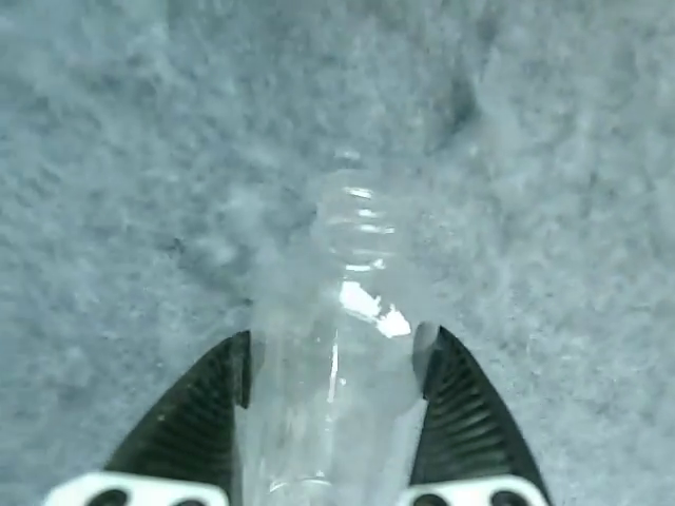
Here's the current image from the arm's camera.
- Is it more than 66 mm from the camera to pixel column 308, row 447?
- yes
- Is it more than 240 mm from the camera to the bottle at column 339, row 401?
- no
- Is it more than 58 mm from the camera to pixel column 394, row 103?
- yes
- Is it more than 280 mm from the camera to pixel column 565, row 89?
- no
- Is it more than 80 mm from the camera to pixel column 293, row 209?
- yes
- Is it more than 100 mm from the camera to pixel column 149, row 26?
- yes
